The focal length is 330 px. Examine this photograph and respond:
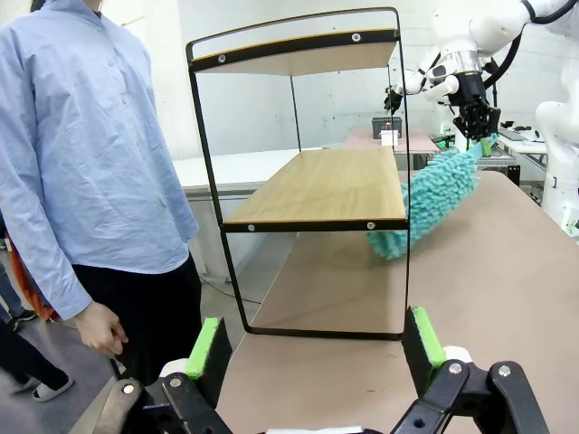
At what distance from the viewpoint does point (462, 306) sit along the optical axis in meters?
0.404

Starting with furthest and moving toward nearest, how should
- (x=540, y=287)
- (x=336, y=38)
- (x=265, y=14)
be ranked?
1. (x=265, y=14)
2. (x=540, y=287)
3. (x=336, y=38)

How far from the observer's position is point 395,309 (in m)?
0.429

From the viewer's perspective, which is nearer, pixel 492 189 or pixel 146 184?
pixel 146 184

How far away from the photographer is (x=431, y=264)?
1.685ft

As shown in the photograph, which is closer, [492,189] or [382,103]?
[492,189]

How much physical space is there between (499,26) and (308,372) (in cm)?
69.6

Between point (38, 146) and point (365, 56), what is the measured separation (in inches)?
20.11

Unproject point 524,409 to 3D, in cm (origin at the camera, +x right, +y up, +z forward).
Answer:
(6.7, -5.2, 6.9)

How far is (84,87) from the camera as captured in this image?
1.406ft

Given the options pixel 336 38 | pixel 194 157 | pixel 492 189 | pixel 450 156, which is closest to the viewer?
pixel 336 38

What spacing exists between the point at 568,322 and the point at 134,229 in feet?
2.298

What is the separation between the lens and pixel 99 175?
47.5cm

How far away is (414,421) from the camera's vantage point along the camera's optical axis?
2.94 inches

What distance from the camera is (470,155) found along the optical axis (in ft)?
1.814

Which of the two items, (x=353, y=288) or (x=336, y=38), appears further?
(x=353, y=288)

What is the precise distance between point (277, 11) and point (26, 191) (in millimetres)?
3285

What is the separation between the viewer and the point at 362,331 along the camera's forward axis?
1.316 feet

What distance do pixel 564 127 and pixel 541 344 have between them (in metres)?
0.717

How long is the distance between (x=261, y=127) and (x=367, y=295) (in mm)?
2539

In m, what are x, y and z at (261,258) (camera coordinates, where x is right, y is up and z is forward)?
(-0.251, -0.177, 2.363)

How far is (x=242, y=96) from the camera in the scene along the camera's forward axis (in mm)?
2395

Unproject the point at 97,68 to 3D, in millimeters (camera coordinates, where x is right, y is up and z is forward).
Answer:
(-355, 295, 454)
